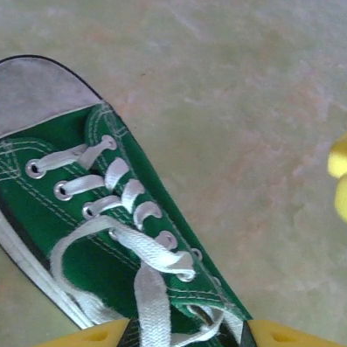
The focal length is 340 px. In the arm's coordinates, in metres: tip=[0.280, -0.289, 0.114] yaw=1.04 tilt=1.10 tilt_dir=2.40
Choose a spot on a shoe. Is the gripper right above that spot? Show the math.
Shoe: pixel (38, 199)
Spot straight below the gripper: (146, 341)
Offset right in the image ≈ -0.052 m
Offset up in the image ≈ 0.066 m
Image right, in the arm's axes = (cos(yaw), sin(yaw)) = (cos(1.04), sin(1.04)) = (0.506, 0.862)
Image up, in the arm's axes = (-sin(yaw), cos(yaw)) = (-0.862, 0.506)
Move = offset right × image right + offset up × image up = -0.052 × (0.506, 0.862) + 0.066 × (-0.862, 0.506) = (-0.083, -0.011) m
Target = tip + move = (0.280, -0.289) + (-0.083, -0.011) = (0.197, -0.300) m
Distance to move = √((-0.083)² + (-0.011)²) = 0.084 m
Lined up (within 0.02 m)? 0.084 ≥ 0.02, so no
